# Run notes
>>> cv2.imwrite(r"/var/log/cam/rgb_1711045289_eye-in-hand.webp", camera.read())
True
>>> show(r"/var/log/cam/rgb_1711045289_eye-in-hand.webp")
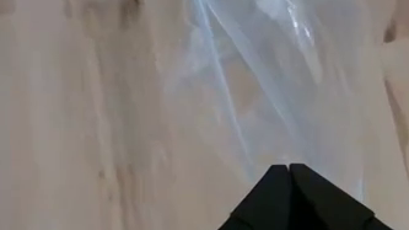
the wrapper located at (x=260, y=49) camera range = 24.0cm
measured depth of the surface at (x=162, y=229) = 23.9cm
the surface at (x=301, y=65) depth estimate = 23.3cm
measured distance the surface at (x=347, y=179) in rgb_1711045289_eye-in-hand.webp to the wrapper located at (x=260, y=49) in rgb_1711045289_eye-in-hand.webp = 9.2cm
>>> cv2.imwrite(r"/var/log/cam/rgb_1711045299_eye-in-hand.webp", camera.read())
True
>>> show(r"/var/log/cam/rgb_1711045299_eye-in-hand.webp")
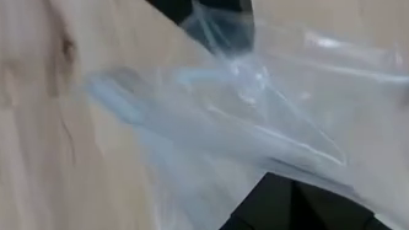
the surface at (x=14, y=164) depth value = 19.4cm
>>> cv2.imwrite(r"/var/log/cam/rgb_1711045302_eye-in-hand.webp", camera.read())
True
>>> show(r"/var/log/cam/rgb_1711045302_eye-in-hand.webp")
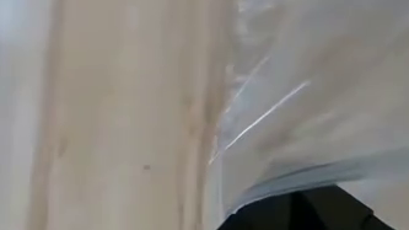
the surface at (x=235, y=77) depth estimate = 19.1cm
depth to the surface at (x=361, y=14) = 17.4cm
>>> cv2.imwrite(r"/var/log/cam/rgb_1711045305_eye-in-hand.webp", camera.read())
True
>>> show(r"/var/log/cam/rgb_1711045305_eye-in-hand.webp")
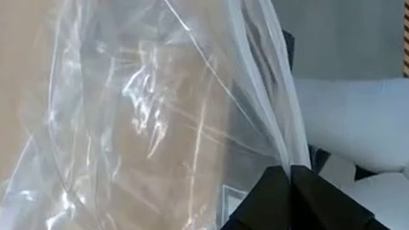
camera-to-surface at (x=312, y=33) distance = 151.4cm
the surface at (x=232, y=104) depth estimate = 35.2cm
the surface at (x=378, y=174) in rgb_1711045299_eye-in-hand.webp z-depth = 16.6cm
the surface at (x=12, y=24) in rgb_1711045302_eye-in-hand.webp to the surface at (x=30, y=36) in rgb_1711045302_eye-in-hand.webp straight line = 1.7cm
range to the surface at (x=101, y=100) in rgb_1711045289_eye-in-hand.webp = 25.7cm
